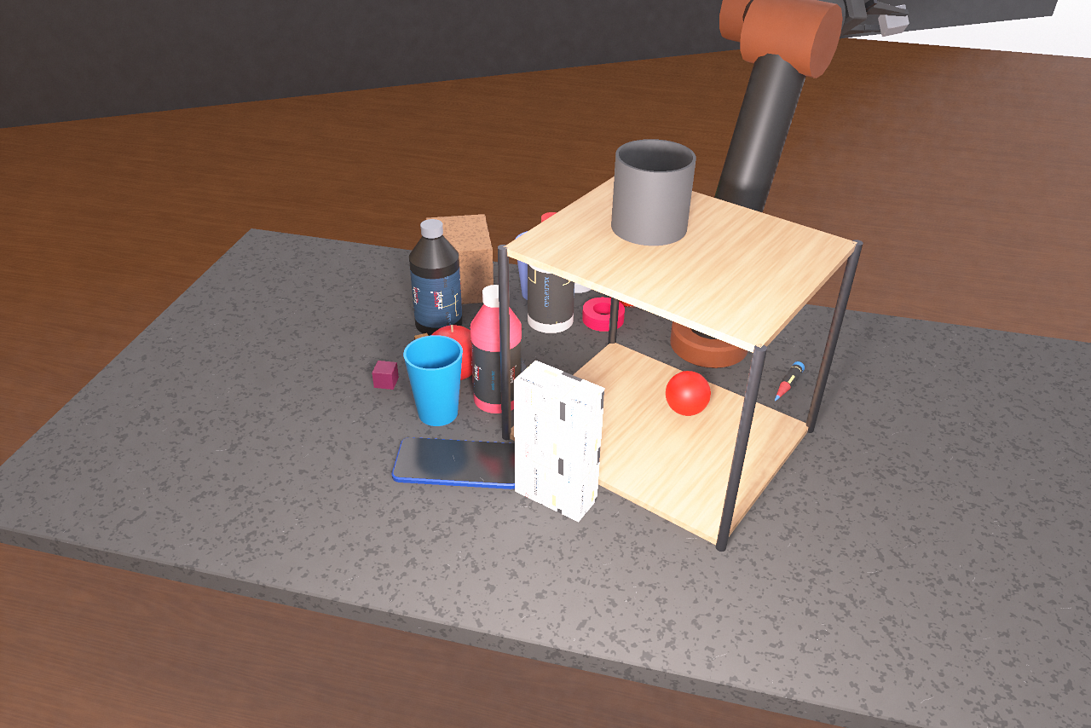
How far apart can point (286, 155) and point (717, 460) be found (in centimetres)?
314.0

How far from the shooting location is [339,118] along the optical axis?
405.7cm

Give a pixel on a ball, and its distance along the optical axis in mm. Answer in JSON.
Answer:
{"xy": [688, 393], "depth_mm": 1084}

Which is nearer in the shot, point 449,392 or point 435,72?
point 449,392

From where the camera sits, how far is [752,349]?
802 mm

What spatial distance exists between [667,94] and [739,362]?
3.423 meters

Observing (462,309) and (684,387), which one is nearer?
(684,387)

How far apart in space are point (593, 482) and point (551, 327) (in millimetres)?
345

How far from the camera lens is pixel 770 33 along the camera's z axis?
1.039 meters

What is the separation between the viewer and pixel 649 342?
1261mm

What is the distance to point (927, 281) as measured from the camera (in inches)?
117.66

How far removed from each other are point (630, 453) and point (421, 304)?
0.379 meters

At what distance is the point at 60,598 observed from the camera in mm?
1908

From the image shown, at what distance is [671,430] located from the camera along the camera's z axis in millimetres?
1097

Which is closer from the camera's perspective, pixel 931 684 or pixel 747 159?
pixel 931 684

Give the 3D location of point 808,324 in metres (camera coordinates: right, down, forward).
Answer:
(0.389, -0.059, 1.302)

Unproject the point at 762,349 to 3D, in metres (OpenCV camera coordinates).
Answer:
(0.195, -0.013, 0.792)

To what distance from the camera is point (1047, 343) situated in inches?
50.06

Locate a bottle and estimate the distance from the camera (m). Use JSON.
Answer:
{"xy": [435, 280], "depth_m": 1.208}
